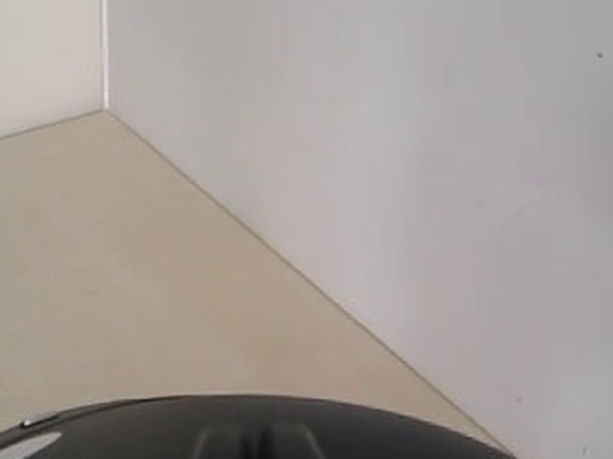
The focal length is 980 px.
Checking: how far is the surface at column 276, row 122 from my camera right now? 27.6 inches
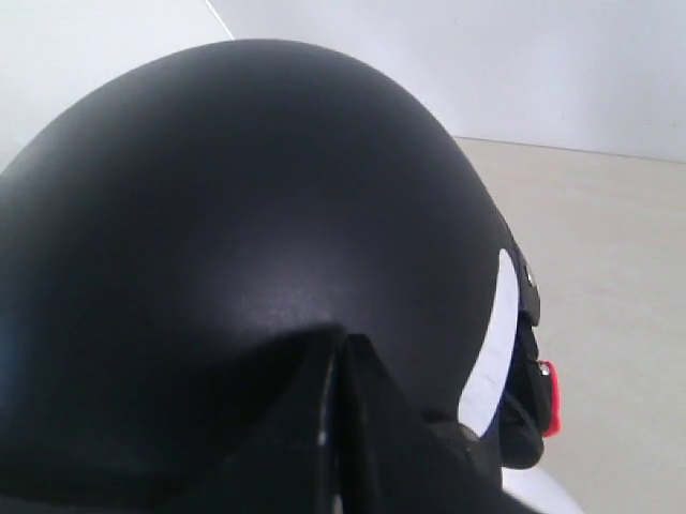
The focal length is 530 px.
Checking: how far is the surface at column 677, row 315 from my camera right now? 16.7 inches
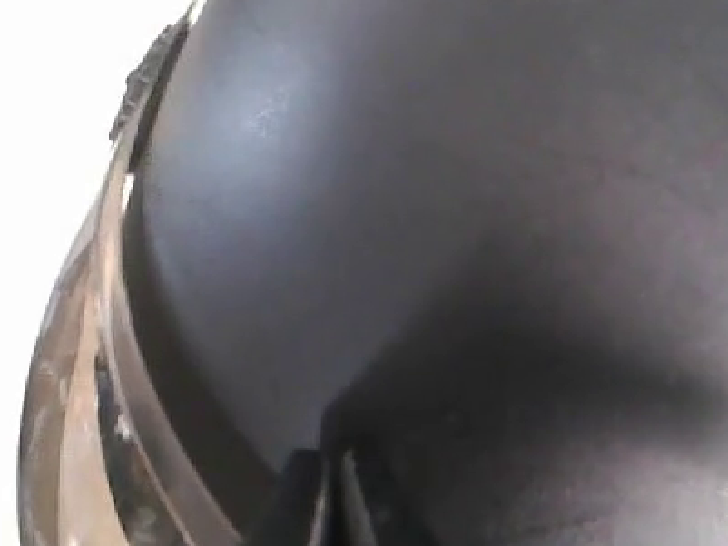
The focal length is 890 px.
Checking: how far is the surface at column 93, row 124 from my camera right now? 24.4 inches
